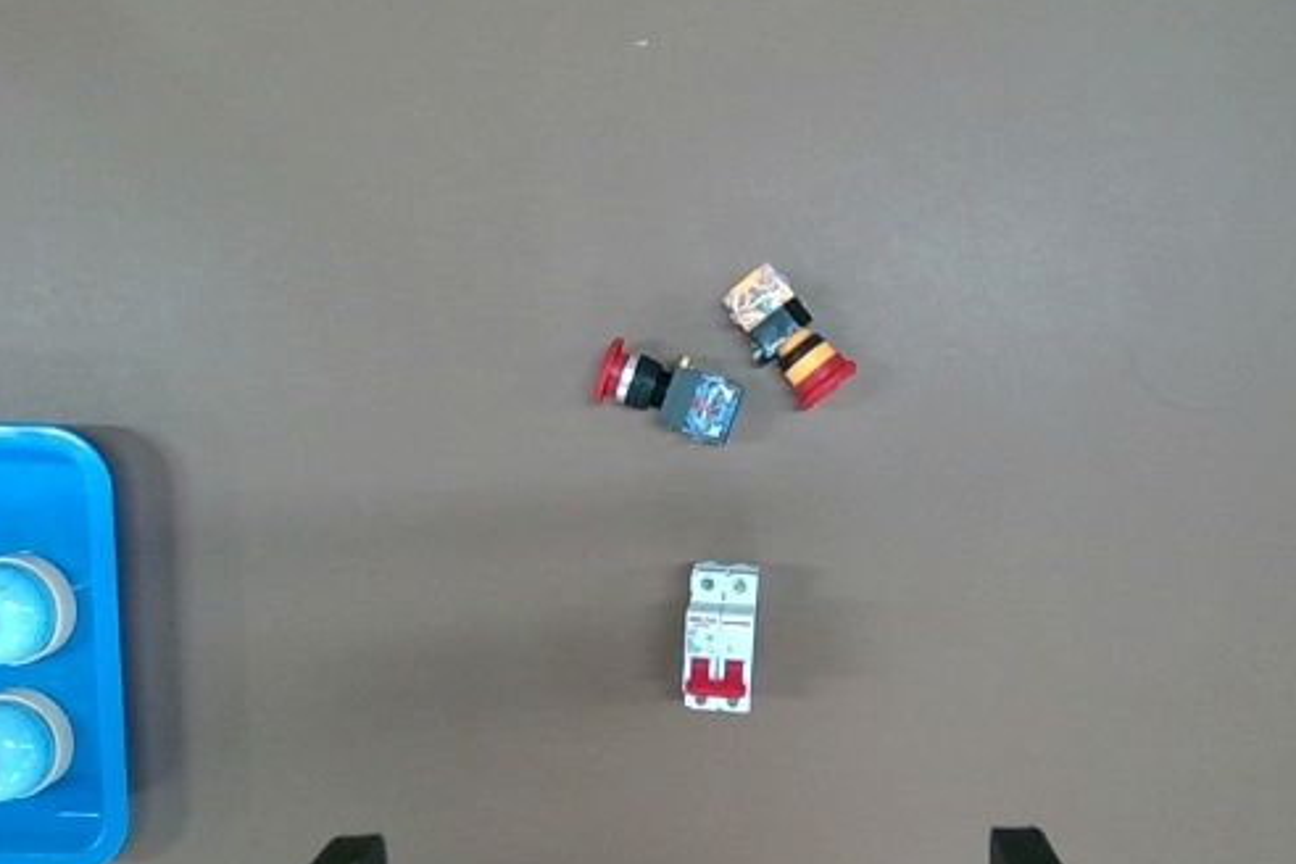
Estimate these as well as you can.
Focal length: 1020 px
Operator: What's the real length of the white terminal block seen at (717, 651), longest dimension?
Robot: 3.0 inches
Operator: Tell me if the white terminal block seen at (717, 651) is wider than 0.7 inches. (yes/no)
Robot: yes
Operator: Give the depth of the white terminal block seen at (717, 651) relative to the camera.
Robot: 20.8 inches
